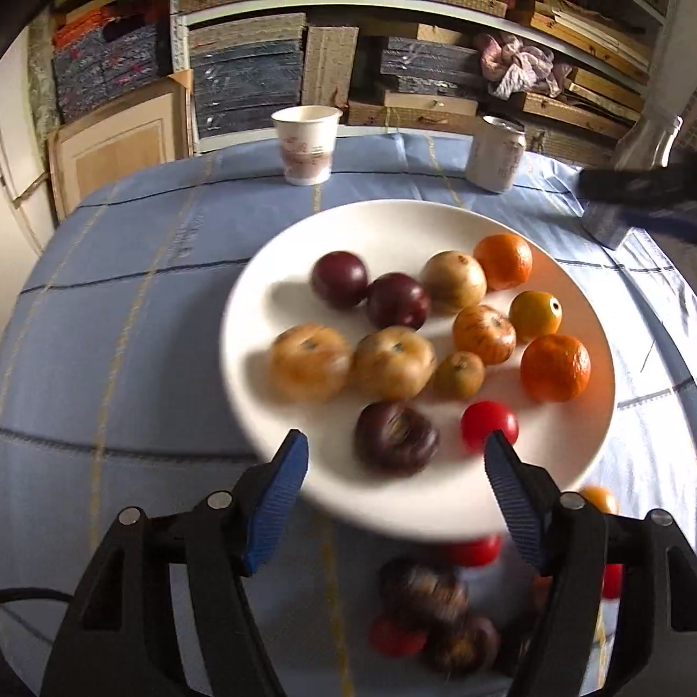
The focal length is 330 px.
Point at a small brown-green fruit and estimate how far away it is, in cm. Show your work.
Position in the image: (459, 376)
Edge pixels: (446, 400), (473, 353)
Size in pixels = sqrt((473 - 446)**2 + (400 - 353)**2) = 54 px
Physical size ~ 3.0 cm
Distance from the camera = focal length * physical size / size in pixels = 330 * 3.0 / 54 = 18.3 cm
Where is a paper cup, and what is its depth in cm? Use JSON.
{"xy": [306, 145], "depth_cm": 28.5}
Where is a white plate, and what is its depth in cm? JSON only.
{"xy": [390, 236], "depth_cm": 26.0}
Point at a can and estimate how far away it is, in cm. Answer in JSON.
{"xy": [495, 161], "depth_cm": 33.1}
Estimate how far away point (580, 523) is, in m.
0.063
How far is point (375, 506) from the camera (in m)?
0.135
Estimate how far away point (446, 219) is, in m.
0.267
